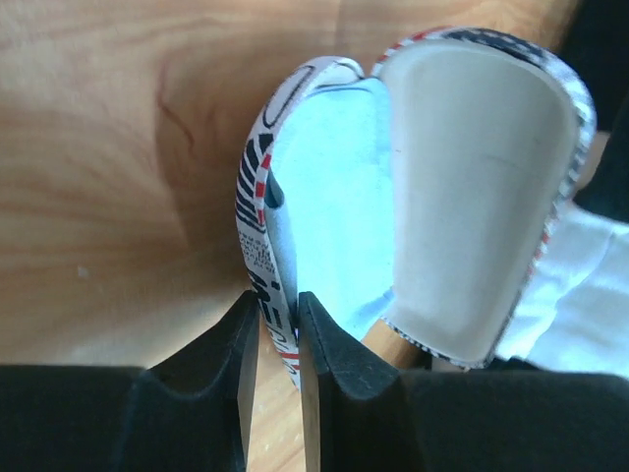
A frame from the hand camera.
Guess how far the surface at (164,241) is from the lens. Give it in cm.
It's about 11.4 centimetres away.
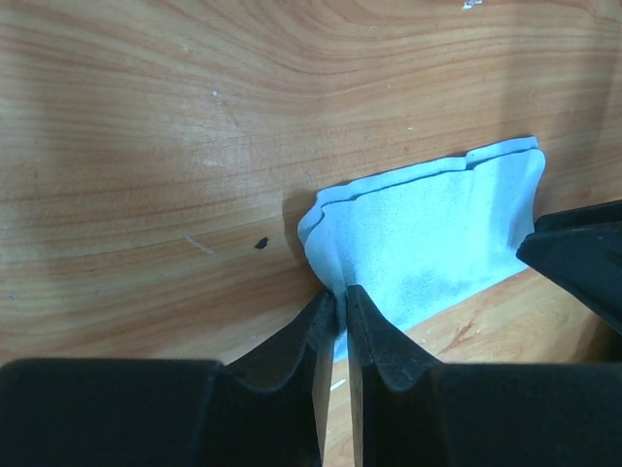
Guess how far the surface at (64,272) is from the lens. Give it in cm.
It's about 10.7 centimetres away.
